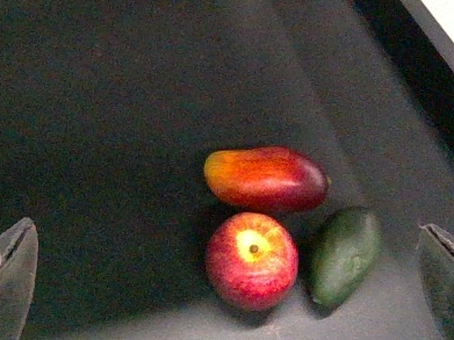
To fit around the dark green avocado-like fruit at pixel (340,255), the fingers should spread 54 mm.
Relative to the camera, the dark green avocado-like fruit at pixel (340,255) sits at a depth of 406 mm.
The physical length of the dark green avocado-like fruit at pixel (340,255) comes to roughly 98 mm.
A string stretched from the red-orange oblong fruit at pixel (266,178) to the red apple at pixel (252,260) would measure 94 mm.
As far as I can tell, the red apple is 387 mm from the camera.
